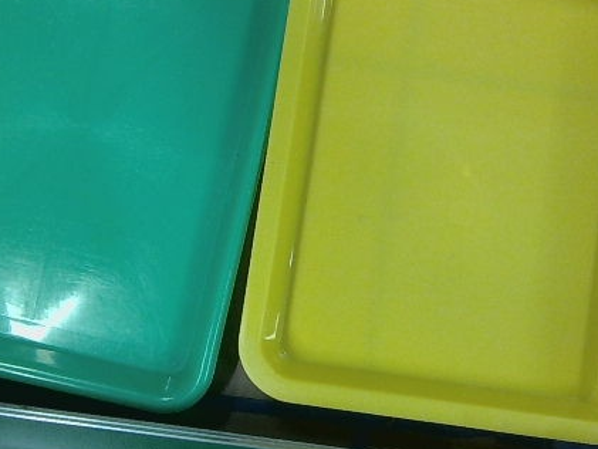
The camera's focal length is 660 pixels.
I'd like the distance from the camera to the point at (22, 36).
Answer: The camera is 46.5 cm from the point at (22, 36).
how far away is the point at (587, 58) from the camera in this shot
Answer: Approximately 45.1 cm.
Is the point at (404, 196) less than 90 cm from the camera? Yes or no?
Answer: Yes
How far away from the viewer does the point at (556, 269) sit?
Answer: 43.4 cm.
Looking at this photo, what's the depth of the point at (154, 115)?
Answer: 45.6 cm or so.
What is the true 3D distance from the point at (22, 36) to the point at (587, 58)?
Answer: It comes to 38.5 cm.
